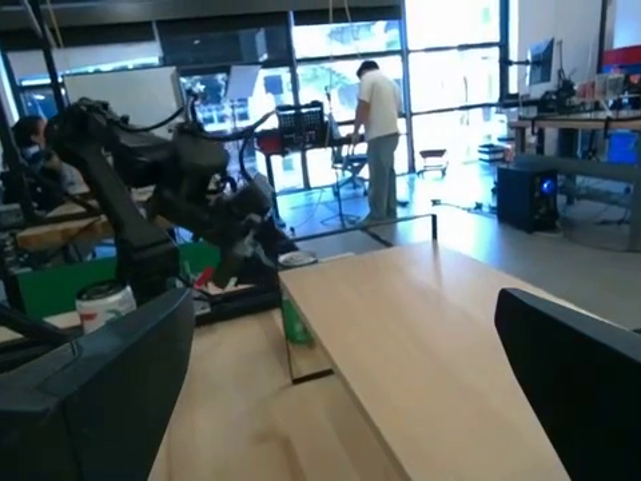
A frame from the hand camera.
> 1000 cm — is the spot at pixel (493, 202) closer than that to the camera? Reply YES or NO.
YES
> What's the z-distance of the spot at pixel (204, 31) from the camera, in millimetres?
3976 mm
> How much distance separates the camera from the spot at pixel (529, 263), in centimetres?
281.1 cm
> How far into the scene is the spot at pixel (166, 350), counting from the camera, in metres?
0.089 m
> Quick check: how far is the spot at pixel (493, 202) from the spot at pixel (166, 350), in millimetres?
4257 mm
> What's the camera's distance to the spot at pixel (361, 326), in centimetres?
35.3 cm
